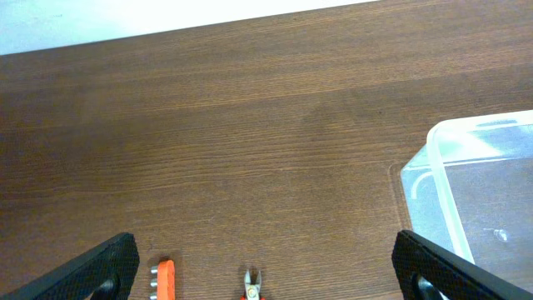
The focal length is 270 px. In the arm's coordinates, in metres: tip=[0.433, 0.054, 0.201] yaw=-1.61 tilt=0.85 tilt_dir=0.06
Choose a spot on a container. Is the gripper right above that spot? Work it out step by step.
Container: at (467, 176)
Spot straight below the gripper: (286, 257)
Offset right in the picture ≈ 0.202 m
Offset up in the picture ≈ 0.084 m
Picture right, in the arm's axes = (cos(yaw), sin(yaw)) = (cos(-1.61), sin(-1.61)) = (-0.039, -0.999)
Picture up, in the arm's axes = (-sin(yaw), cos(yaw)) = (0.999, -0.039)
Move = offset right × picture right + offset up × picture up = 0.202 × (-0.039, -0.999) + 0.084 × (0.999, -0.039) = (0.076, -0.205) m
Target = tip + move = (0.433, 0.054) + (0.076, -0.205) = (0.509, -0.151) m
Distance to move = √(0.076² + (-0.205)²) = 0.219 m
Lined up (within 0.02 m)? 0.219 ≥ 0.02, so no
